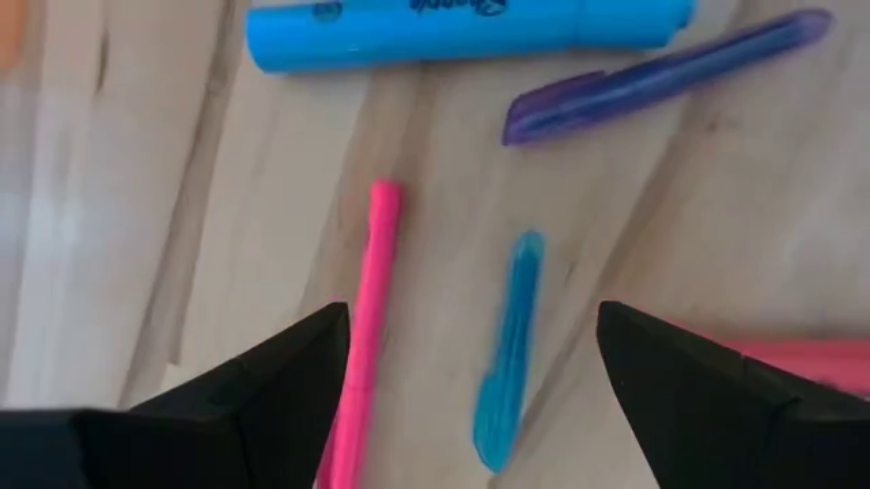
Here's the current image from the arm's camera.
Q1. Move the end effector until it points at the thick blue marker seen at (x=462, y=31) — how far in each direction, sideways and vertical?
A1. left: 0.1 inches, then up: 2.8 inches

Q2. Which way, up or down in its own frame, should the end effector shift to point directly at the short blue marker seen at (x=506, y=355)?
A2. down

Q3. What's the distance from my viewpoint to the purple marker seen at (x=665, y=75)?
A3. 4.9 inches

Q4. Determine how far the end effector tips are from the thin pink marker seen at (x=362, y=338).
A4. 2.4 inches

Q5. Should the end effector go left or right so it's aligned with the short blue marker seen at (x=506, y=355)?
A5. right

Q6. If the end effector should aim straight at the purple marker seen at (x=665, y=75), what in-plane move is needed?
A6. right: 2.1 inches, then up: 2.3 inches

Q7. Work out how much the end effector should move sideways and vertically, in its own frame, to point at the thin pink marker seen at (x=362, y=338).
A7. left: 1.5 inches, then down: 1.1 inches

